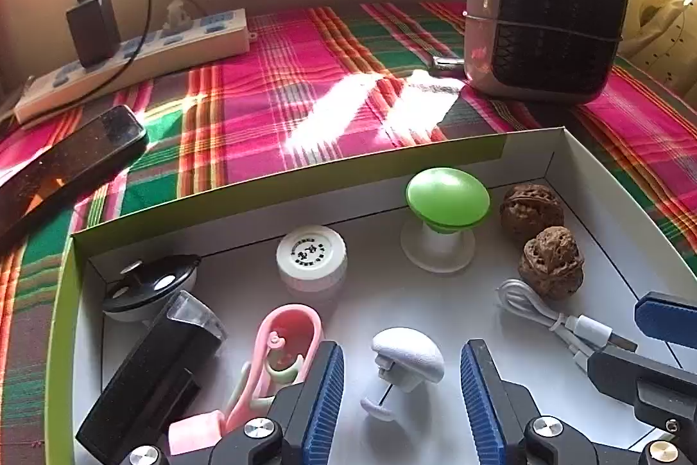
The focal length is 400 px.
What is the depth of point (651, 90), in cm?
34.3
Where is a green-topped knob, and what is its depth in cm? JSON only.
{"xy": [448, 201], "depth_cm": 15.1}
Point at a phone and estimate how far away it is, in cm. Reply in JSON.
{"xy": [88, 157], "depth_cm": 19.1}
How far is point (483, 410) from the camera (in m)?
0.089
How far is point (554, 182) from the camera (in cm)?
20.4
